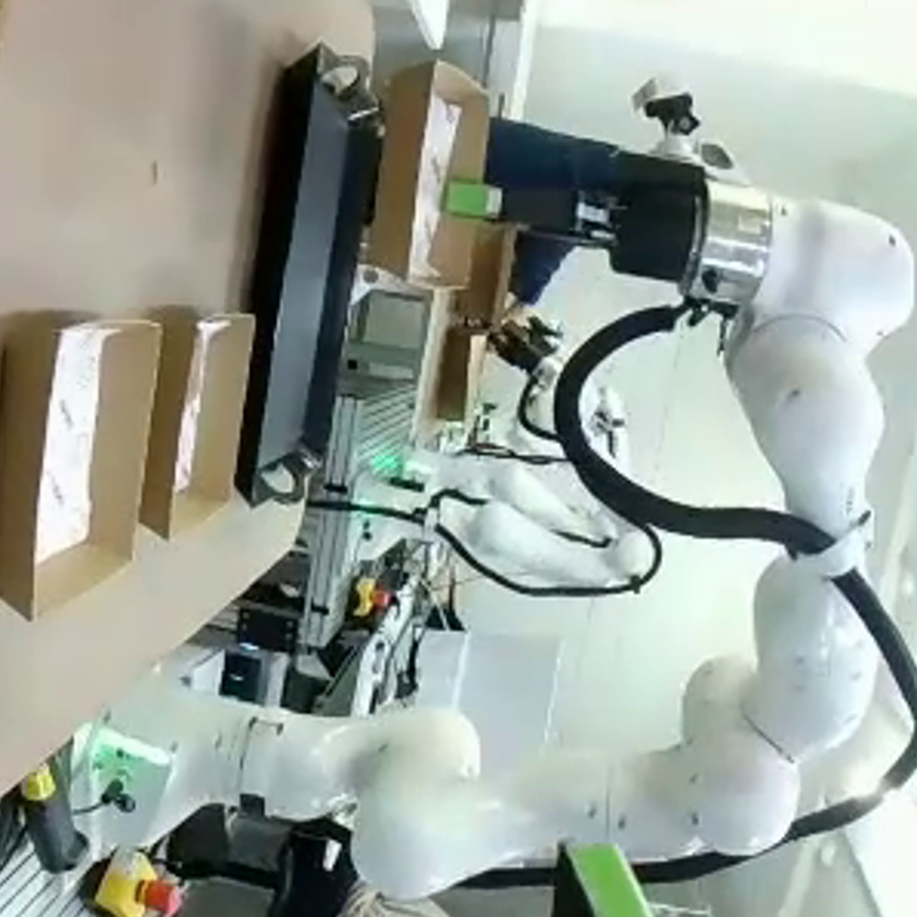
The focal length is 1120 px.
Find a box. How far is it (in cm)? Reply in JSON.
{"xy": [47, 398], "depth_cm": 50.7}
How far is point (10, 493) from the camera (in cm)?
52.8
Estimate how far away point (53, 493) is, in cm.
60.5
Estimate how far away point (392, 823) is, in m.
1.07
